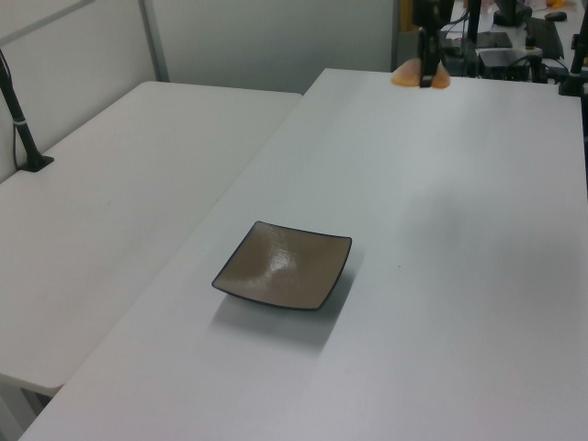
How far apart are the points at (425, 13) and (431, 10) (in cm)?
1.1
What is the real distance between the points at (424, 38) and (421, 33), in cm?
3.2
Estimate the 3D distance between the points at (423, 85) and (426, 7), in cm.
15.8
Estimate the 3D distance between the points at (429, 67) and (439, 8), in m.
0.110
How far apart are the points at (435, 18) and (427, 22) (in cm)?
1.4
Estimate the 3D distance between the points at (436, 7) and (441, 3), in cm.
1.1
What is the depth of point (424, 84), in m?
1.121
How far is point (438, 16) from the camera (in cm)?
102.9
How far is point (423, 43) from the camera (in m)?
1.077
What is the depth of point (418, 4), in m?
1.029
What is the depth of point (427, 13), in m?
1.026
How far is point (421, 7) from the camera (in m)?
1.028
